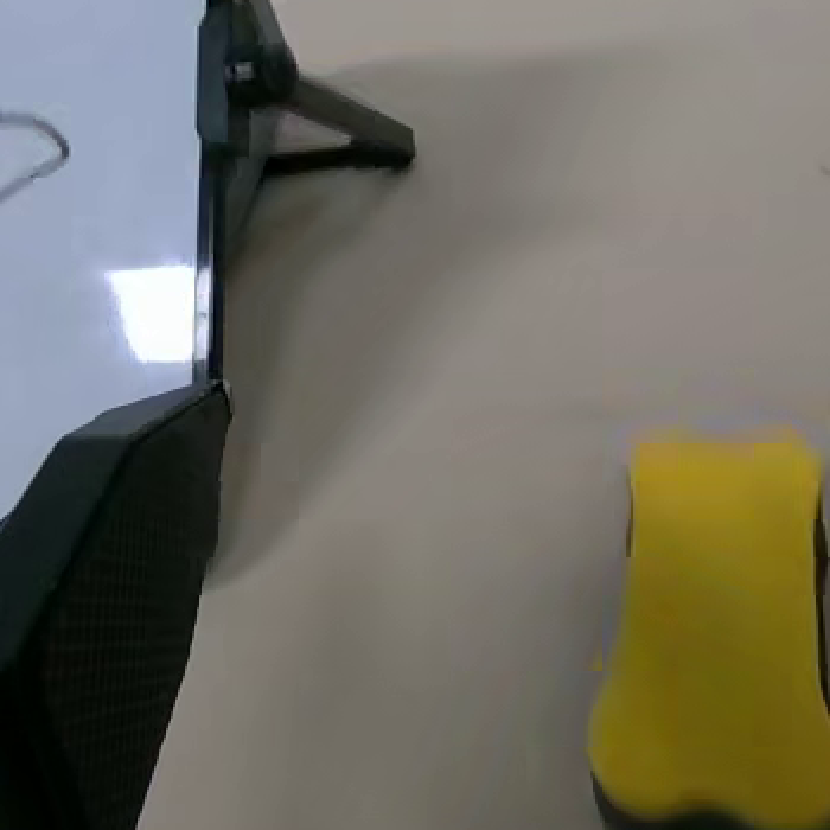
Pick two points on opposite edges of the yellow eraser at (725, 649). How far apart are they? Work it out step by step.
Physical size ≈ 3.2 cm
Edge pixels: (611, 652), (824, 648)
Size in the image = √((824 - 611)² + (652 - 648)²) = 213 px
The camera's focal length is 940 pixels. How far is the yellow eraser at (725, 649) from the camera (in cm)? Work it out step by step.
Distance from the camera = focal length × physical size / size in the image = 940 × 3.2 / 213 = 14.1 cm
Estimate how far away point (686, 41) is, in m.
0.323
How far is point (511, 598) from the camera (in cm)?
17.4
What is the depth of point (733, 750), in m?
0.133
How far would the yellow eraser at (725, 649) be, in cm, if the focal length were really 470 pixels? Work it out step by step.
Distance from the camera = focal length × physical size / size in the image = 470 × 3.2 / 213 = 7.1 cm
